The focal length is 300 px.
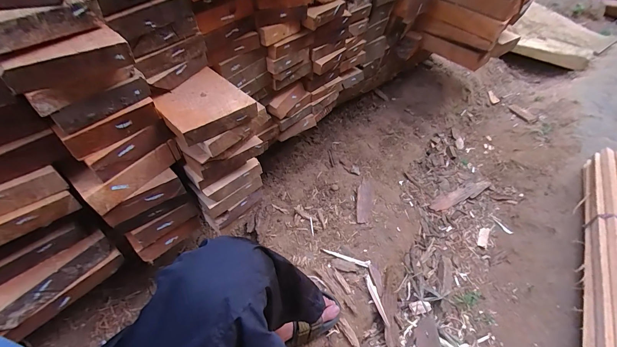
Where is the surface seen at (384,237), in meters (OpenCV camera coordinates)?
(0.232, 0.194, 0.894)

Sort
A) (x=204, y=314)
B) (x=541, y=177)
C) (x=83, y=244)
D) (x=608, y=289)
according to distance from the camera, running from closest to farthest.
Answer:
1. (x=204, y=314)
2. (x=83, y=244)
3. (x=608, y=289)
4. (x=541, y=177)

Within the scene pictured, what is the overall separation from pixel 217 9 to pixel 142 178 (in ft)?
0.985

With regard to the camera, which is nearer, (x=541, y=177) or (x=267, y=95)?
(x=267, y=95)

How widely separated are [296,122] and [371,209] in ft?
1.250

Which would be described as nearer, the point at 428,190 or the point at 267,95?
the point at 267,95

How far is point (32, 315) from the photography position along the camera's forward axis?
464 millimetres

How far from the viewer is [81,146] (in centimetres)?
38.7

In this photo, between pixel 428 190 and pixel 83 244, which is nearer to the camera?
pixel 83 244

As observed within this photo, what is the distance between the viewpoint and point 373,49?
95.6cm

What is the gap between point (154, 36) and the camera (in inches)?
16.57

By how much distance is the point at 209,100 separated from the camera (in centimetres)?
46.9

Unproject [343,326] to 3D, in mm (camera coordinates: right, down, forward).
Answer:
(85, 375, 724)

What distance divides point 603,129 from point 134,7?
61.87 inches

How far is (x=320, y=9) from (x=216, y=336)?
0.640 metres

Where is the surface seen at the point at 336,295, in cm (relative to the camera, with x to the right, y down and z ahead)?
(7.2, 31.3, 75.7)

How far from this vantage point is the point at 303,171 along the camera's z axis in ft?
3.288

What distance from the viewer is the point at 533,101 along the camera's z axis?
55.20 inches

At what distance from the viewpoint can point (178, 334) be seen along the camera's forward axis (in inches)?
11.56

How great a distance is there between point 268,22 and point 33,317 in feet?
2.096

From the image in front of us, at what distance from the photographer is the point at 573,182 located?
3.277 feet

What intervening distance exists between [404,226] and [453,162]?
425 millimetres

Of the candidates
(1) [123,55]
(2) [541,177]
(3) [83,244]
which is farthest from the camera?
(2) [541,177]
